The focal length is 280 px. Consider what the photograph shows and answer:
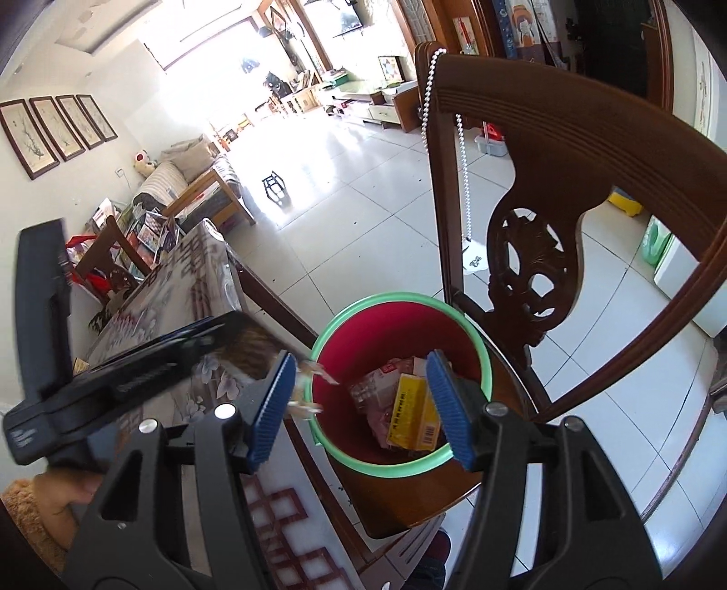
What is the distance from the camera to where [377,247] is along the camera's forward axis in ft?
4.778

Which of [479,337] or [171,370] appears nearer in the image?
[171,370]

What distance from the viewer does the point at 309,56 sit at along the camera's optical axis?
308.8 centimetres

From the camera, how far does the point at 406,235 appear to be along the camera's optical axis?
142.8cm

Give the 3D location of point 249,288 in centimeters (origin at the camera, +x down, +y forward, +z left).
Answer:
(1.4, 81.4, 34.3)

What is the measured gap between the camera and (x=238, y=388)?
0.300 m

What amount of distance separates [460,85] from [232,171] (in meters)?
2.661

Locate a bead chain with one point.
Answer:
[465,172]

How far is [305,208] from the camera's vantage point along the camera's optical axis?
200.3cm

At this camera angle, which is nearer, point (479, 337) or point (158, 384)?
point (158, 384)

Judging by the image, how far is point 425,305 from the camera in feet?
1.222

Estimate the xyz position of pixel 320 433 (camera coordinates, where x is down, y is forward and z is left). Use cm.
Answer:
(18.4, 30.7, 5.0)

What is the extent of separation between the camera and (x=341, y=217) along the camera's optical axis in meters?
1.741

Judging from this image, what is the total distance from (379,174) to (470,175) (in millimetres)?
663

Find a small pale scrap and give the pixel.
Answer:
(304, 409)

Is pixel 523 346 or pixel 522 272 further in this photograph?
pixel 523 346

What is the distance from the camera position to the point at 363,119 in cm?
264.8

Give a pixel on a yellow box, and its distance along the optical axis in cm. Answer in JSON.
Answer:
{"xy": [411, 413], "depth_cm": 37.2}

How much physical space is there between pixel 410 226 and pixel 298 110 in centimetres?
375.2

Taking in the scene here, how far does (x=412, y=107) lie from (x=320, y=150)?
3.489ft
